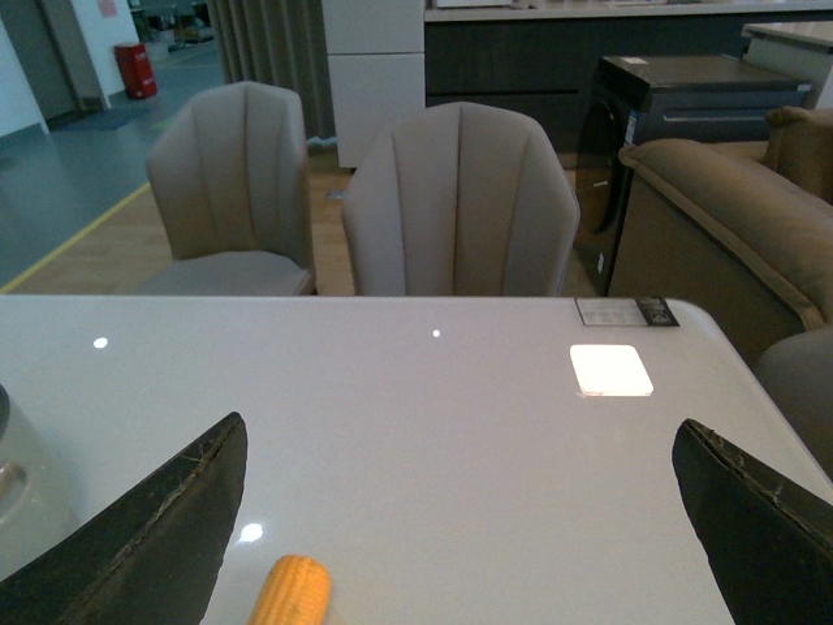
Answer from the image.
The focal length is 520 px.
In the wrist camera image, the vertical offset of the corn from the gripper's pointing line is 11 in down.
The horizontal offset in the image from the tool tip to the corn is 4 in to the left.
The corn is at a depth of 14 in.
